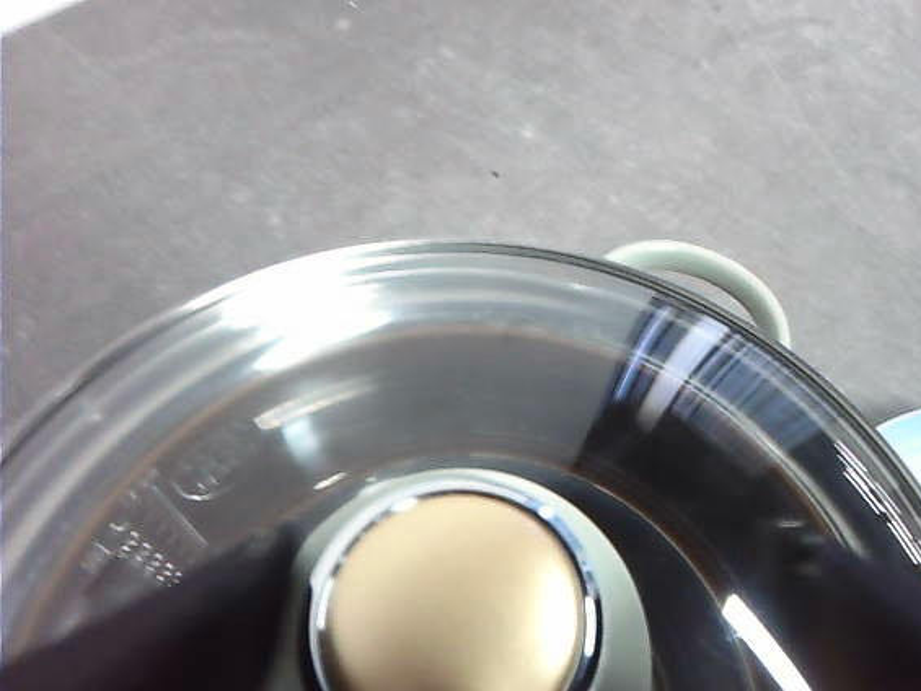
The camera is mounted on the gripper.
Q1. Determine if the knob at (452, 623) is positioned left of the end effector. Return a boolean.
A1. True

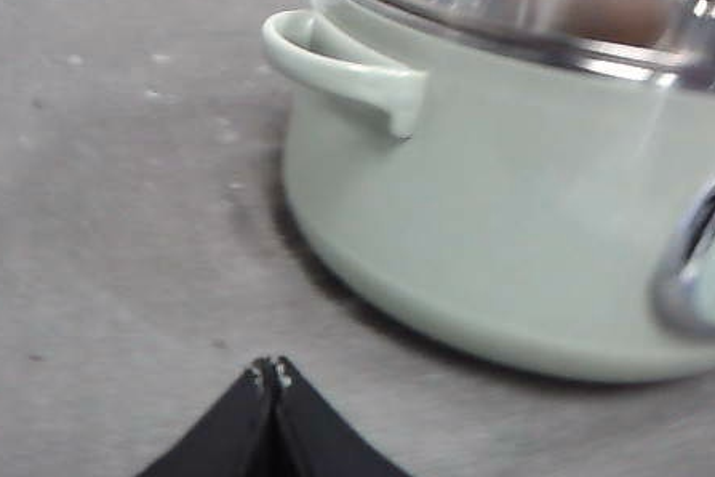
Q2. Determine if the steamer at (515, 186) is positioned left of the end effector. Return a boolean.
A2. False

